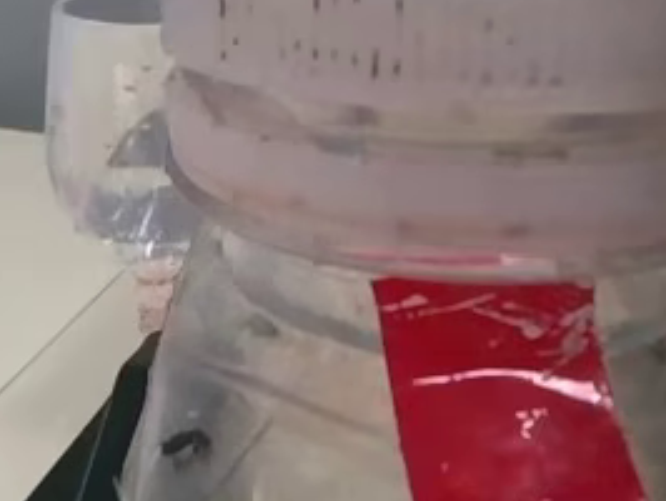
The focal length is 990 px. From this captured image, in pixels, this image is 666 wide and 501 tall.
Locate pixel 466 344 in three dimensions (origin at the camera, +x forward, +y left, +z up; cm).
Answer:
(5.8, -0.8, -0.6)

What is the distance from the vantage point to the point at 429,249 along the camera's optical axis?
0.057m

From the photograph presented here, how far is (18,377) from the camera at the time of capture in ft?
1.407

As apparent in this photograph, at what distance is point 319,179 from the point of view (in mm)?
57

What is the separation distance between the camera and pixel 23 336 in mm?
456

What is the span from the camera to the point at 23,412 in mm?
407

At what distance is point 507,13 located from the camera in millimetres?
51

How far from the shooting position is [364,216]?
57mm

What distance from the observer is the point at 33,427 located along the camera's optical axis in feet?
1.302

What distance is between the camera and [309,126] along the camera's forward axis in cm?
5.7
